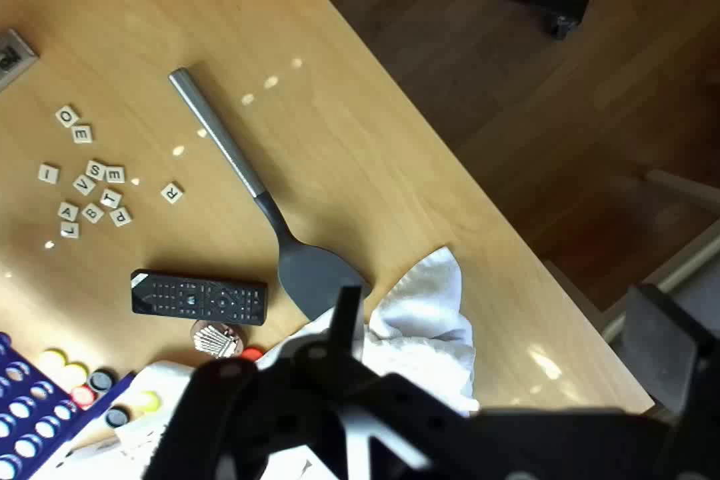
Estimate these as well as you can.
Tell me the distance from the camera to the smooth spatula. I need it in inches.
23.2
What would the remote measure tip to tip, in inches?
6.3
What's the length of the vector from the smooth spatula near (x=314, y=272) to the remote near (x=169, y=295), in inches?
7.0
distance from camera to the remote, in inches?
23.3
